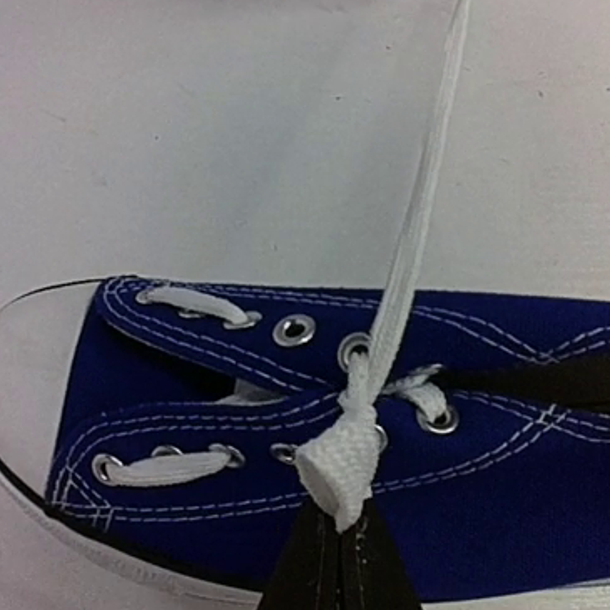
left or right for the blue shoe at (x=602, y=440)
right

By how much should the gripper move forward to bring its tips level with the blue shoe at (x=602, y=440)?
1.9 centimetres

